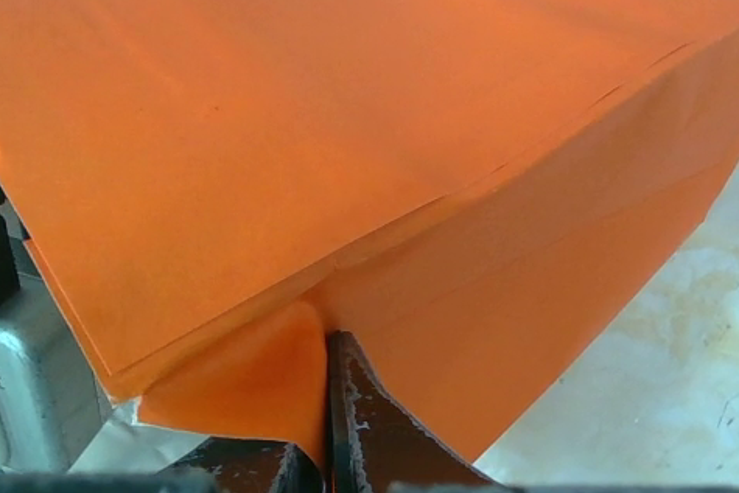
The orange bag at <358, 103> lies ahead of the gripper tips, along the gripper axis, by 3.7 cm.
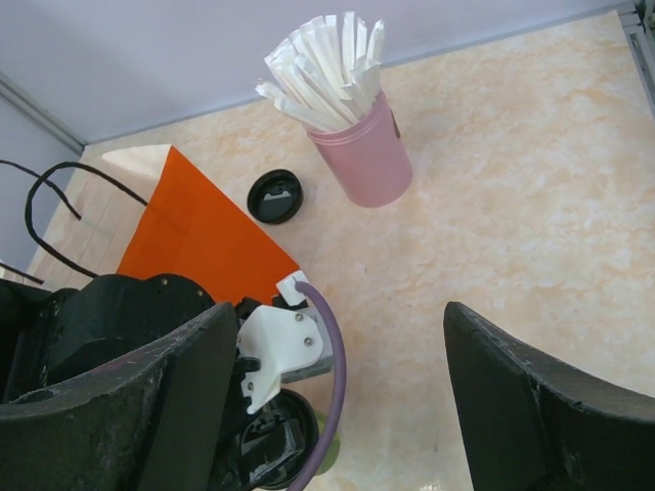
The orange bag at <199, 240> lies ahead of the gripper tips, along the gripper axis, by 21.8 cm.
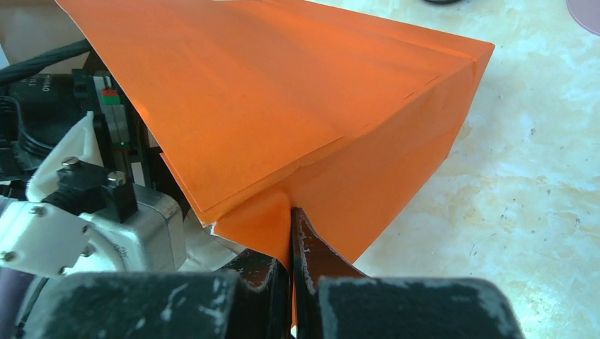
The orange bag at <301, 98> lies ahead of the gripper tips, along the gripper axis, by 4.8 cm.
